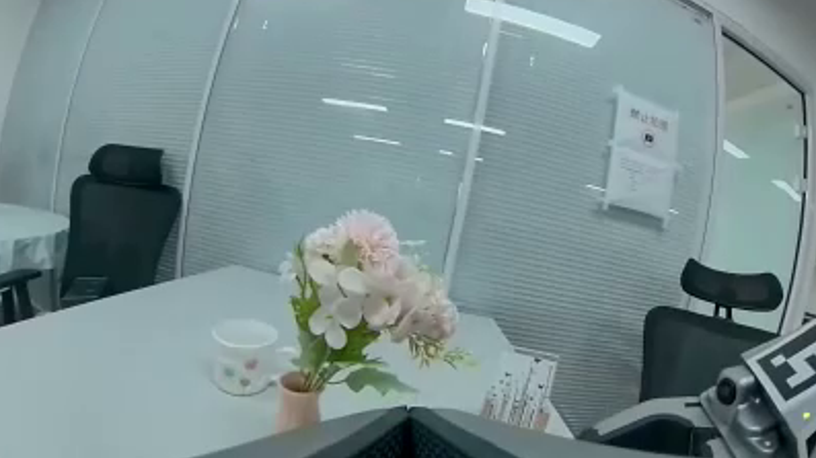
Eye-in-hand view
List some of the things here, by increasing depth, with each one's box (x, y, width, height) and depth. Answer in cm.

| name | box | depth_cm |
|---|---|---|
| pink flower bouquet | [280, 212, 189, 182] | 21.2 |
| pink vase | [275, 372, 46, 61] | 26.2 |
| white mug | [212, 318, 70, 78] | 39.7 |
| white paper sign | [613, 88, 65, 74] | 105.0 |
| white paper sign | [604, 146, 72, 74] | 107.4 |

